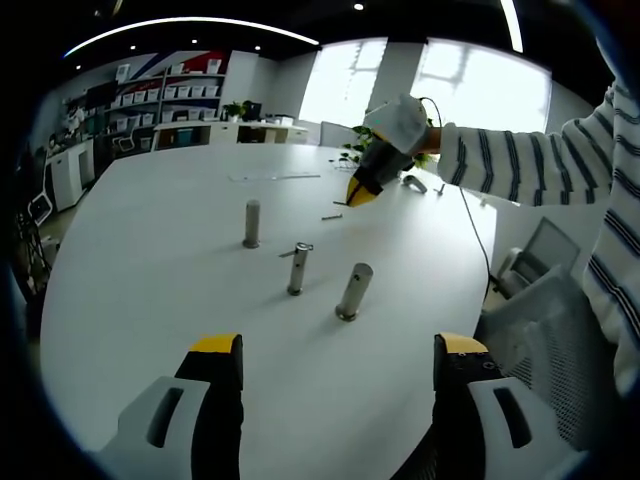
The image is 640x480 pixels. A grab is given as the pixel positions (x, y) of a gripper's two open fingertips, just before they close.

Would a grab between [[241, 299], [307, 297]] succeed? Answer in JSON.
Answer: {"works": false, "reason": "misses"}

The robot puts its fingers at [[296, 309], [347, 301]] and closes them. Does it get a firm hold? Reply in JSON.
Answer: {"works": false, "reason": "misses"}

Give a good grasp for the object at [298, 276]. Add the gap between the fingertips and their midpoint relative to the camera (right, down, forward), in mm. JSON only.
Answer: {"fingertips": [[275, 270], [321, 268]], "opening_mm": 50, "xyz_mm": [-36, 26, 220]}

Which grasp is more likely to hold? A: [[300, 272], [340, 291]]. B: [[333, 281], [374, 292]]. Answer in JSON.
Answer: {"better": "B", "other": "finger_hits_object"}

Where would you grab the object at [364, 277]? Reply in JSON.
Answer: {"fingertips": [[326, 287], [379, 295]]}

